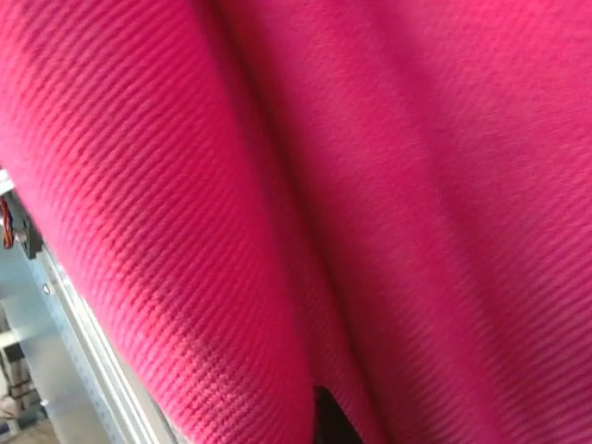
Camera distance of the spot at (402,64) (m)? Return JSON.
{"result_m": 0.094}

Find the distance between the spot at (425,308) and the camera. I need it in m. Return JSON.
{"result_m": 0.097}

Nearer to camera: the spot at (307,164), or the spot at (573,61)? Return JSON.
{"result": "spot at (573,61)"}

What distance separates the spot at (454,382) from the camera (m)? Return JSON.
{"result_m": 0.095}

Along the viewing direction, how far away is the spot at (194,420) (m)? Return JSON.
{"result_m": 0.067}

